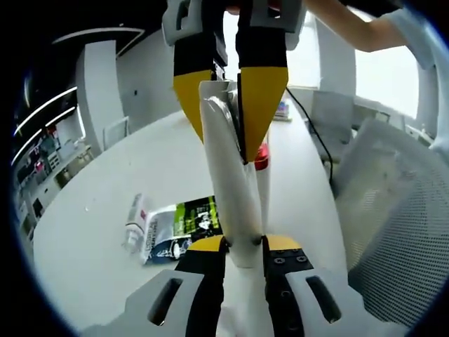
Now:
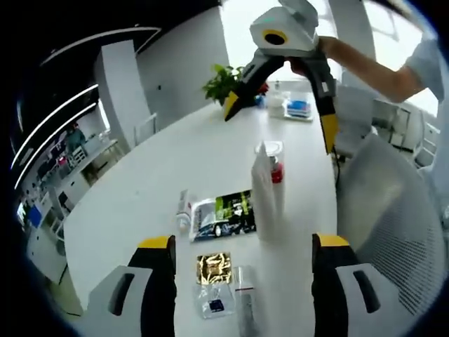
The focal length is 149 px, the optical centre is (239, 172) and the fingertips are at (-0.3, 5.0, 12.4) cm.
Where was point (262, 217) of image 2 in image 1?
[237, 232]
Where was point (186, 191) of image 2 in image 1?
[140, 195]
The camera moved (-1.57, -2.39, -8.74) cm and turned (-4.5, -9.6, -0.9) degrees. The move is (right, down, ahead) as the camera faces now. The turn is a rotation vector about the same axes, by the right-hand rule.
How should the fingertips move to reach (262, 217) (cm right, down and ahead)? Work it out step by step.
In image 1: (237, 232)
Lens distortion: small
Corrected for the turn = (237, 232) rotated by (4.5, 9.6, 0.9) degrees = (261, 220)
Disparity in y = 220 - 217 = 3 px, too small to triangulate
Estimated depth: about 17.9 cm
Right of the camera: about 2.9 cm
Down from the camera: about 5.7 cm
Offset = (right, down, depth) - fingertips = (2.9, 5.7, 17.9) - (-0.3, 5.0, 12.4) = (3.2, 0.7, 5.5) cm
Between the fingers? no
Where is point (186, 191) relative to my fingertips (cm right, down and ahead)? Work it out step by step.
In image 1: (140, 195)
Lens distortion: too large to triangulate
Estimated depth: about 35.9 cm
Right of the camera: about -13.5 cm
Down from the camera: about 4.8 cm
Offset = (right, down, depth) - fingertips = (-13.5, 4.8, 35.9) - (-0.3, 5.0, 12.4) = (-13.2, -0.2, 23.5) cm
Between the fingers? no
